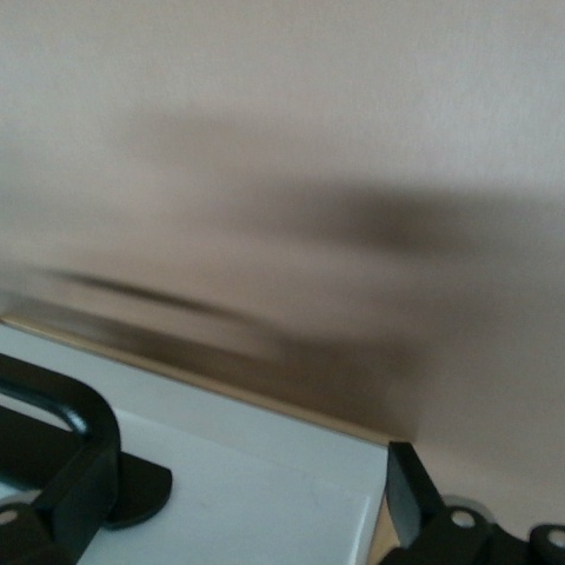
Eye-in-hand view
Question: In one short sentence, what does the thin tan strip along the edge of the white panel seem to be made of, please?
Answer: The thin tan strip seems to be made of wood.

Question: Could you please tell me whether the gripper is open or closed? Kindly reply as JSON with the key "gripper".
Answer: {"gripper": "open"}

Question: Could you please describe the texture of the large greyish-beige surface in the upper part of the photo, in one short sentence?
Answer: It has a fine, brushed-looking grain with blurry dark reflections.

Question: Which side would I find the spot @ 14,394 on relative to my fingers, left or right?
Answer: left

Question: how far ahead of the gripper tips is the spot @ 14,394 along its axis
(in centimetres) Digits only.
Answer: 1.1

